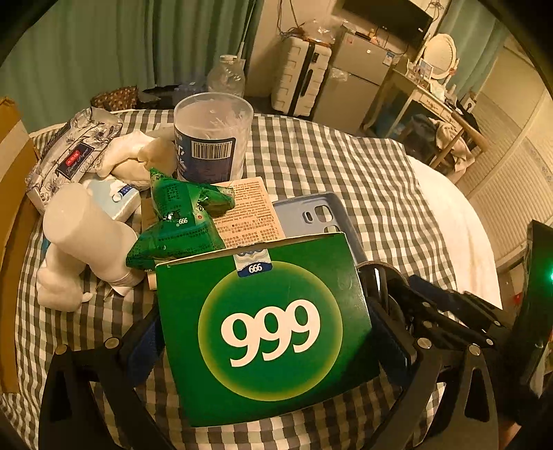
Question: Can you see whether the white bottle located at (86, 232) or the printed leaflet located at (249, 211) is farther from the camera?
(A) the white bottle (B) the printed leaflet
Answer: (B) the printed leaflet

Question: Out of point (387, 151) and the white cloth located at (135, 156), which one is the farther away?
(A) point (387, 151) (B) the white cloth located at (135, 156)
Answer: (A) point (387, 151)

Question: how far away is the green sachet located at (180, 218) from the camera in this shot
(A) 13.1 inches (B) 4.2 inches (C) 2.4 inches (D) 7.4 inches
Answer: (B) 4.2 inches

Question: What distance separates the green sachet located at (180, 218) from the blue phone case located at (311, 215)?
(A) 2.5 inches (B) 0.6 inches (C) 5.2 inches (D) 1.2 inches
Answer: (C) 5.2 inches

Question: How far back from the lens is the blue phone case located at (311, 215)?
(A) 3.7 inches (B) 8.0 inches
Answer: (B) 8.0 inches

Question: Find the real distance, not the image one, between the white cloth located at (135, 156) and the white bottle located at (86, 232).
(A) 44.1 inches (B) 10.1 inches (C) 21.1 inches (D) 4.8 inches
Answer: (D) 4.8 inches

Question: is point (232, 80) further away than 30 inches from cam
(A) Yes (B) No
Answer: (A) Yes

